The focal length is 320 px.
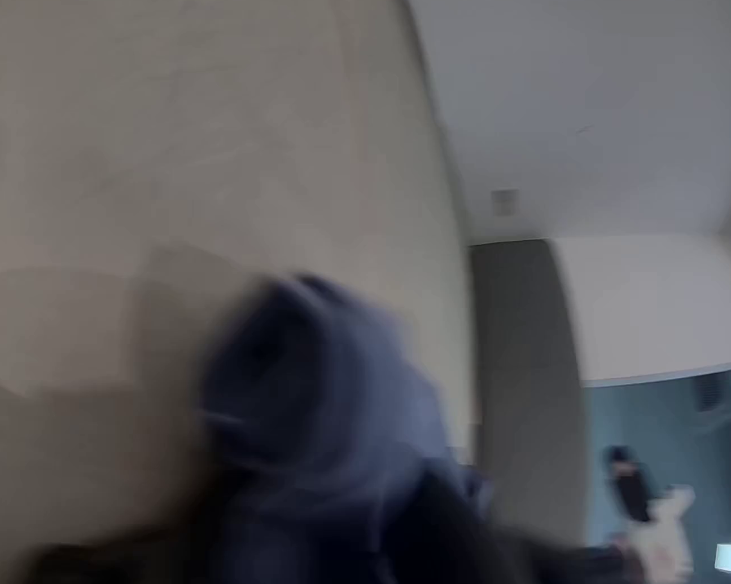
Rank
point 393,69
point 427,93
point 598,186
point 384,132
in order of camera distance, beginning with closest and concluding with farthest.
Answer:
point 384,132 < point 393,69 < point 427,93 < point 598,186

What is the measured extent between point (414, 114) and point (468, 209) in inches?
43.21

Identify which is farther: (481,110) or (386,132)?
(481,110)

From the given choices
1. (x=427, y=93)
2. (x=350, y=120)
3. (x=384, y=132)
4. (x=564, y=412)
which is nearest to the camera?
(x=350, y=120)

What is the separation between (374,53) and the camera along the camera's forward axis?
0.338 m

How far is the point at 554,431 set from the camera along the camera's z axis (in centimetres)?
105.9

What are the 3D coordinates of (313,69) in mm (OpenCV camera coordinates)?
(-30, -144, 173)

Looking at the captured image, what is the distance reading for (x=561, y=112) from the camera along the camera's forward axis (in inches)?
41.89

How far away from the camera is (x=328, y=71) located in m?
0.197

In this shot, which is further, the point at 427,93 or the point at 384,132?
the point at 427,93

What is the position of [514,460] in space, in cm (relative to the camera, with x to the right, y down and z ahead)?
(59.1, 63.7, 104.8)

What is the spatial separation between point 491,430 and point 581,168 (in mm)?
1254

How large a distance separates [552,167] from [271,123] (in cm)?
157.3

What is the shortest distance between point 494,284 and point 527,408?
0.642 m

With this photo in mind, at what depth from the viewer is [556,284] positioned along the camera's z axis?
1433mm

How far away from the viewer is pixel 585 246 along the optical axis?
155.6 centimetres

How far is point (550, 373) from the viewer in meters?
1.198

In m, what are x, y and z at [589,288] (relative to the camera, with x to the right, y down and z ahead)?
(1.154, -0.030, 1.411)

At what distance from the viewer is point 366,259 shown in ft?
0.780

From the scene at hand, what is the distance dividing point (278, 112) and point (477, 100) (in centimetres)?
130.9

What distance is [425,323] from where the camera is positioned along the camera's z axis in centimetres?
46.2

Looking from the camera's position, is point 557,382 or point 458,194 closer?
point 557,382

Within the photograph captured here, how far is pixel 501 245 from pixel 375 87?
1.544 metres
